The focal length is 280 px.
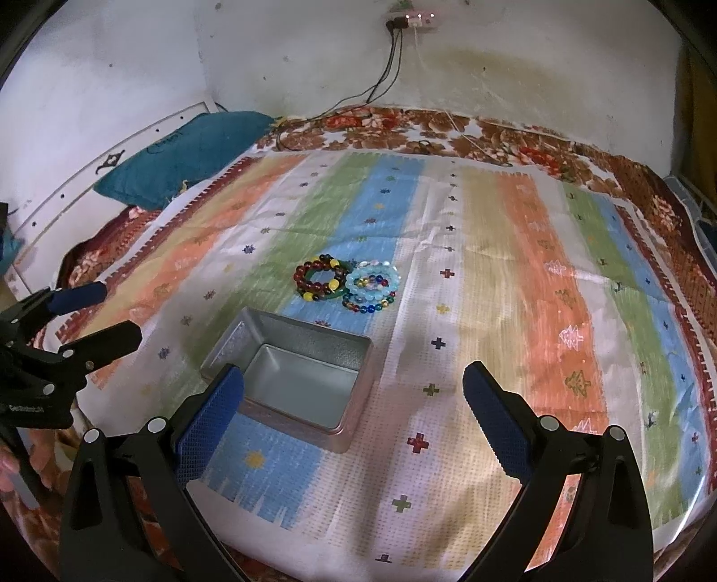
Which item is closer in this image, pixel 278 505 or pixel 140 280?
pixel 278 505

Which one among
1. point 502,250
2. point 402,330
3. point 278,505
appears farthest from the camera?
point 502,250

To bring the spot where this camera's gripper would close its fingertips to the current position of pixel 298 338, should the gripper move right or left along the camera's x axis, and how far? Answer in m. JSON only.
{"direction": "left", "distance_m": 0.061}

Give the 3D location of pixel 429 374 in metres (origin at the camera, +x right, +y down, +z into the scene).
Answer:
(0.074, 0.084, 0.268)

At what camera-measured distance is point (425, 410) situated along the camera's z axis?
9.37 inches

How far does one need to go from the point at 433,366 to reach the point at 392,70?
98.0 cm

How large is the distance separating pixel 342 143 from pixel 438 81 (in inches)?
16.60

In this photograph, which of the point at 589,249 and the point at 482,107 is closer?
the point at 589,249

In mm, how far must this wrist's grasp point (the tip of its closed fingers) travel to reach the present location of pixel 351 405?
86

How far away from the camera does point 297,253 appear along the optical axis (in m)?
0.43

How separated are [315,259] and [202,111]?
114.6cm

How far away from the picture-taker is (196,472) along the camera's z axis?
0.203 ft

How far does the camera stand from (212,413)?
0.08 meters

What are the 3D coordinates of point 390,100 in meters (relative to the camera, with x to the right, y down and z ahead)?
(0.119, -0.701, 0.819)

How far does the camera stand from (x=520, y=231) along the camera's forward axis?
16.91 inches

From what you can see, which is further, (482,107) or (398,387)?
(482,107)

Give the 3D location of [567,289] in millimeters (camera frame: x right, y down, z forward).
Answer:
(317, -5, 329)

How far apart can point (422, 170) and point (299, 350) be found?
52.7 centimetres

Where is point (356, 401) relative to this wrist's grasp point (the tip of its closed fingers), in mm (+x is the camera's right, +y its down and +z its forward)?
(-3, 52, 83)

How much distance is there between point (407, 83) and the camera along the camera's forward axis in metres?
0.76

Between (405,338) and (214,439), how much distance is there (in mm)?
250

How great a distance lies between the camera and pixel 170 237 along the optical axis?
1.699 feet

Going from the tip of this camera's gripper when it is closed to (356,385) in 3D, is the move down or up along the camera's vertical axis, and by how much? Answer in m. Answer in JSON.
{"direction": "down", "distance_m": 0.036}

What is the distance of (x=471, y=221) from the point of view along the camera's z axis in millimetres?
451

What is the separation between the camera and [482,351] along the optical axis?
0.28 meters

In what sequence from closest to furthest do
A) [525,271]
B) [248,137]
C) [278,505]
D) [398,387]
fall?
[278,505]
[398,387]
[525,271]
[248,137]

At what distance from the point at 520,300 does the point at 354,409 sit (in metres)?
0.26
